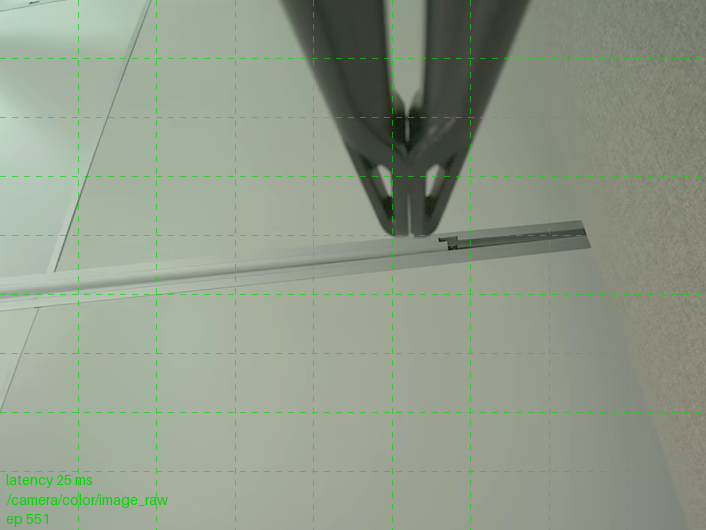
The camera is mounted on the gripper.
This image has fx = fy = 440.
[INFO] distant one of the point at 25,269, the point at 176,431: The point at 25,269
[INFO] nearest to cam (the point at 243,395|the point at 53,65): The point at 243,395
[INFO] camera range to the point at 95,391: 76 centimeters
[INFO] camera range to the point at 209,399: 72 centimeters
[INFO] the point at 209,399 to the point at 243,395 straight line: 5 centimeters
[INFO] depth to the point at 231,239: 86 centimeters
